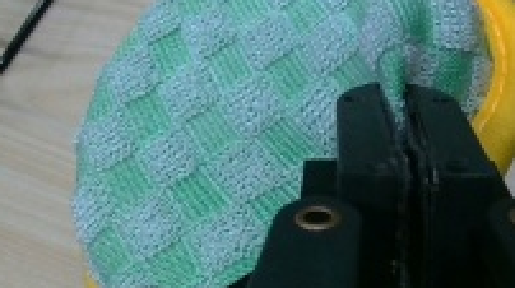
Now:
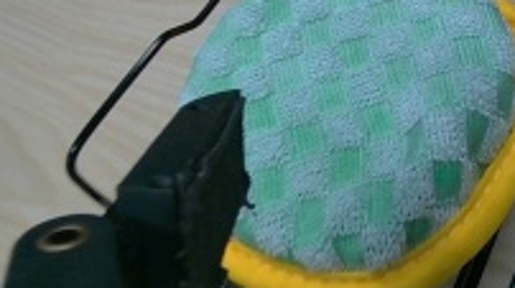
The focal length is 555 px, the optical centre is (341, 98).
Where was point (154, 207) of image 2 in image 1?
on the gripper
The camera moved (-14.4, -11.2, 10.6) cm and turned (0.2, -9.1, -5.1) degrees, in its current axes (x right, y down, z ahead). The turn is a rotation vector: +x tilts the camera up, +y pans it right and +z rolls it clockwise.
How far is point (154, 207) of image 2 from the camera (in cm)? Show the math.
Same point in image 1: it moves with the camera, so can't triangulate
Estimated depth ~ 6.8 cm
